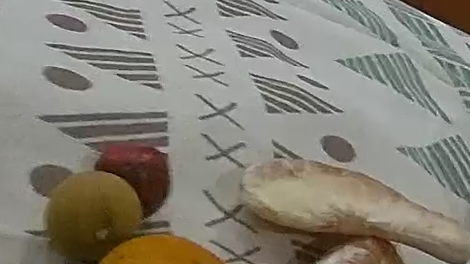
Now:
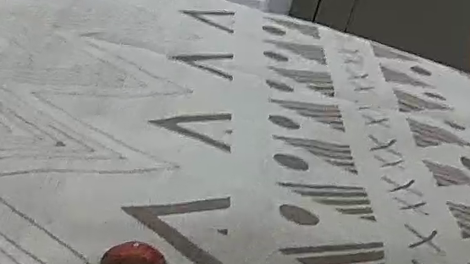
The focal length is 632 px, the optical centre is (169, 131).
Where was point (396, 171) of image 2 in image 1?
[193, 39]
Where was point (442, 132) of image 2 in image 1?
[252, 4]
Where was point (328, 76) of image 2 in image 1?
out of view
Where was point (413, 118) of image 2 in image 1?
out of view
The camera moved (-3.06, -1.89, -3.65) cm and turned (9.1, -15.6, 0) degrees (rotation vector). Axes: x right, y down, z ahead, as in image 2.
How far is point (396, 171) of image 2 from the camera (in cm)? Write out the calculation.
Same point in image 1: (193, 39)
Lens distortion: too large to triangulate
Estimated depth ≈ 33.4 cm
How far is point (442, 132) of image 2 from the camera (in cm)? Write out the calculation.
Same point in image 1: (252, 4)
Lens distortion: too large to triangulate
Estimated depth ≈ 38.8 cm
